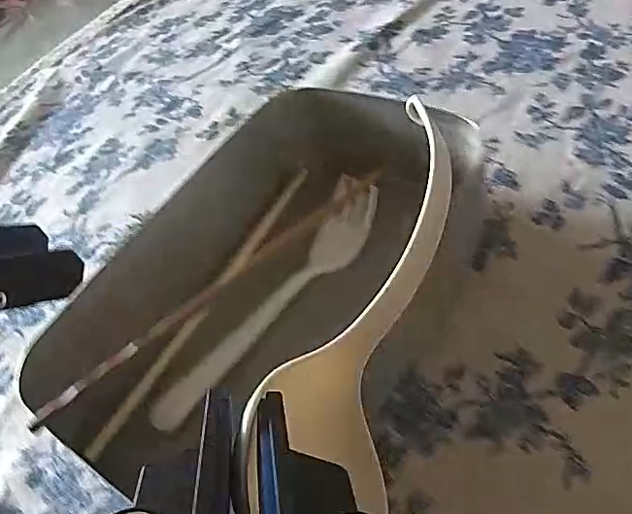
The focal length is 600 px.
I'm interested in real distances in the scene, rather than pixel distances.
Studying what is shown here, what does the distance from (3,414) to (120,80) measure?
32.3cm

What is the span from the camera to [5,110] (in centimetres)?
52.2

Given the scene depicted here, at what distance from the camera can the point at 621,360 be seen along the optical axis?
222 millimetres

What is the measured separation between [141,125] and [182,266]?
0.621 ft

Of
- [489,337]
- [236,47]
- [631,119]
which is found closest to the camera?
[489,337]

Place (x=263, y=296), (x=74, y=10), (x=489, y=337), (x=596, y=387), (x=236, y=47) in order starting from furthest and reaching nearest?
(x=74, y=10), (x=236, y=47), (x=263, y=296), (x=489, y=337), (x=596, y=387)

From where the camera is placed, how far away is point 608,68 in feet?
1.143

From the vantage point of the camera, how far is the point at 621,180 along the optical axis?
284mm

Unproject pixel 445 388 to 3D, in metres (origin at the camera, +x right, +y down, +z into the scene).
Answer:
(0.053, 0.052, 0.234)

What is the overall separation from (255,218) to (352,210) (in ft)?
0.182

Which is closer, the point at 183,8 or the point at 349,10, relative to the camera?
the point at 349,10

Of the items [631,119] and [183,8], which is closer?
[631,119]

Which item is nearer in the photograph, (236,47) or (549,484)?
(549,484)

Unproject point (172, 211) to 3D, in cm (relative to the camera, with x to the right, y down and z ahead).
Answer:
(-6.6, -2.1, 27.0)

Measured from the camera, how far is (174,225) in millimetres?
272

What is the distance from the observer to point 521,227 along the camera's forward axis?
280 millimetres

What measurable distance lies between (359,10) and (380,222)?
0.258 m

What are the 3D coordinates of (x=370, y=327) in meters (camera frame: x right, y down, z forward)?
(0.014, 0.018, 0.150)

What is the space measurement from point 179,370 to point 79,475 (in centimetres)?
6.7

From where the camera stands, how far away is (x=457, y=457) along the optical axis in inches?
8.40

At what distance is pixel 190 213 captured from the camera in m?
0.280

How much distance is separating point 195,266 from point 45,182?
19.5cm

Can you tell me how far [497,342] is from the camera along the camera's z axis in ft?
0.797
